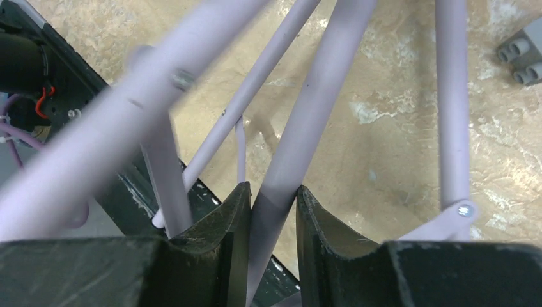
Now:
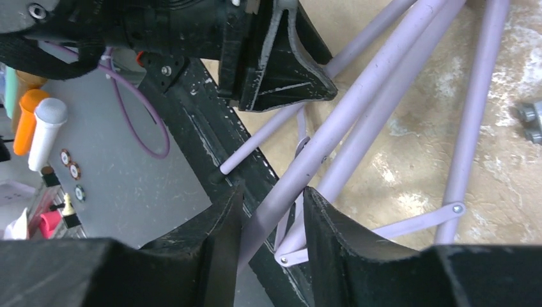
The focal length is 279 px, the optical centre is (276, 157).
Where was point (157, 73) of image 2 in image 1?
[63, 120]
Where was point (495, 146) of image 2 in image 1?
[487, 104]
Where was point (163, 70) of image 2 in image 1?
[71, 114]
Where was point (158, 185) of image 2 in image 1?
hidden
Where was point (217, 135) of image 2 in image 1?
[149, 180]
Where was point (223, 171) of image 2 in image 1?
[157, 225]
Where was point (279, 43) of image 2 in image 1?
moved
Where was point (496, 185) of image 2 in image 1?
[504, 152]
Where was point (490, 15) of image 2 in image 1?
out of view
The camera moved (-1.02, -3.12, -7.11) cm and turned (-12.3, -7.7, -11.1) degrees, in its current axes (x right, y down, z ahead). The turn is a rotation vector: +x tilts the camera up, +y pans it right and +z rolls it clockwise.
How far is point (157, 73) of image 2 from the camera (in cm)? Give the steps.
Match in image 1: (63, 120)
Lens distortion: small
Without the rotation = (63, 120) rotated by (12.3, 7.7, 11.1) degrees = (122, 26)
Shift in y = 26 − 73 = -47 px
Pixels from centre = 26 − 157 = -131 px
Depth = (focal length × move down − pixels from centre × move ahead) / shift = (279 × (-3.12) − (-131) × (-7.11)) / (-47) = (-870.48 − 931.41) / (-47) = -1801.89 / (-47) = 38.3 cm
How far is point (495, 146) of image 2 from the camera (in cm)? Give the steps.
Match in image 1: (487, 104)
Lens distortion: small
Without the rotation = (487, 104) rotated by (12.3, 7.7, 11.1) degrees = (582, 82)
Shift in x = 582 − 495 = 87 px
Pixels from centre = 582 − 276 = 306 px
Depth = (focal length × move right − pixels from centre × move ahead) / shift = (279 × (-1.02) − 306 × (-7.11)) / 87 = (-284.58 − (-2175.66)) / 87 = 1891.08 / 87 = 21.7 cm
